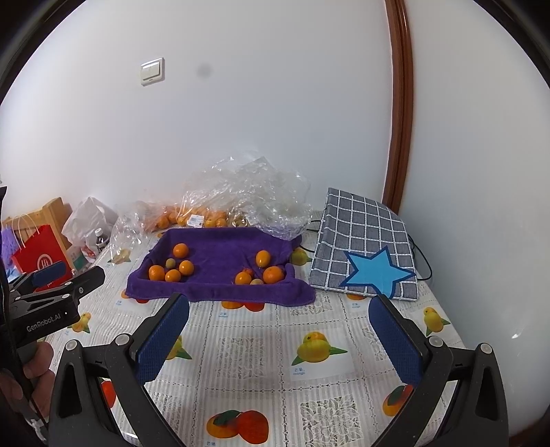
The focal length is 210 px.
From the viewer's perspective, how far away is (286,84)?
0.515m

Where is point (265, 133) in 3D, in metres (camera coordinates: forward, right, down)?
(0.595, -0.041, -0.310)

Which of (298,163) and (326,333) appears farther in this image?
(298,163)

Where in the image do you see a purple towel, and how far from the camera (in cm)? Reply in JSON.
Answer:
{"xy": [220, 254], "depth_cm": 50.2}

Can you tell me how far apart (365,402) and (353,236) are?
379 millimetres

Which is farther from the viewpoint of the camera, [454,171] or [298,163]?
[298,163]

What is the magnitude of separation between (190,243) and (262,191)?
24.3 cm

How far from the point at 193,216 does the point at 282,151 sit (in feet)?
1.118

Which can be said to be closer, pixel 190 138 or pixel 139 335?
pixel 139 335

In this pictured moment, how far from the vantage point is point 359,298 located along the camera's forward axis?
0.385 meters

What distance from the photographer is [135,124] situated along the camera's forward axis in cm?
53.1

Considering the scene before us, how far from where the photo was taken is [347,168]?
660mm

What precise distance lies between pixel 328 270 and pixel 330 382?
230 mm

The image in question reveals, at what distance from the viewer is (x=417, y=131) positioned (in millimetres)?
498

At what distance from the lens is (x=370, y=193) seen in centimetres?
70.6

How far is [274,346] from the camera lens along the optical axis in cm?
30.5

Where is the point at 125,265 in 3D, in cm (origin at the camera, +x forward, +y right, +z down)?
(45.5, -40.9, 8.1)

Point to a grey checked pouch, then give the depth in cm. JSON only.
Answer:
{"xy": [364, 247], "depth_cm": 47.7}

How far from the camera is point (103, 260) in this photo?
463mm
